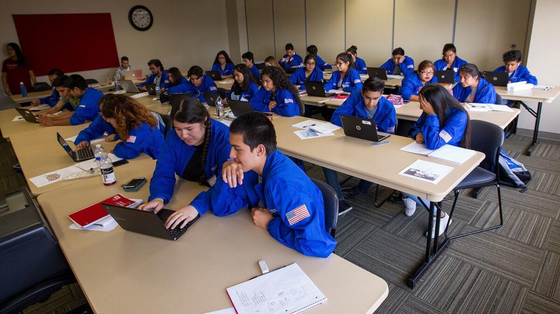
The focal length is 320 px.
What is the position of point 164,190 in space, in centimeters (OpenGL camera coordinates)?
(-66, -19, -184)

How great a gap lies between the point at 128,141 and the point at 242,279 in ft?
5.87

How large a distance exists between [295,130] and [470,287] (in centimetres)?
181

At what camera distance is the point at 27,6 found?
7344 millimetres

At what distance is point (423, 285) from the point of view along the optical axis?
2.11 meters

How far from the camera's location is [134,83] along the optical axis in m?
6.30

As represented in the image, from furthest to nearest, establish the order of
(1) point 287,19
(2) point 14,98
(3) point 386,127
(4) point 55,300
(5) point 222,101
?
1. (1) point 287,19
2. (2) point 14,98
3. (5) point 222,101
4. (3) point 386,127
5. (4) point 55,300

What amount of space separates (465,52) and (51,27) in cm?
915

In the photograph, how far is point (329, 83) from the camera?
499 cm

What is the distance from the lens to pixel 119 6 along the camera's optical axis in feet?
28.2

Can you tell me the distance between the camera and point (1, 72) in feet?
23.7

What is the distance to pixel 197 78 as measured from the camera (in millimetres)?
5105

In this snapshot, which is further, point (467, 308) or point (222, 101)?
point (222, 101)

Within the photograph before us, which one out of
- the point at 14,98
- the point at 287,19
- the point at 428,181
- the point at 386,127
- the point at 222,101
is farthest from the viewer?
the point at 287,19

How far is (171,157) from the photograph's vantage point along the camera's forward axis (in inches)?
79.3

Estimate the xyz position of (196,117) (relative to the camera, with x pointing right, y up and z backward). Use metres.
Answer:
(-0.49, 0.23, -1.90)

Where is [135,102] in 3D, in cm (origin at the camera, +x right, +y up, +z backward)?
(-118, 44, -263)

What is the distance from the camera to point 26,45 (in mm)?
7457

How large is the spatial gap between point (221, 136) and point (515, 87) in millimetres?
3942

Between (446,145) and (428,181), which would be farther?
(446,145)

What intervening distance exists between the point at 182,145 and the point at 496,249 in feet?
7.80

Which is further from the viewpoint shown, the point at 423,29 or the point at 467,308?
the point at 423,29

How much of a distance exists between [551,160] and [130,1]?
973 cm
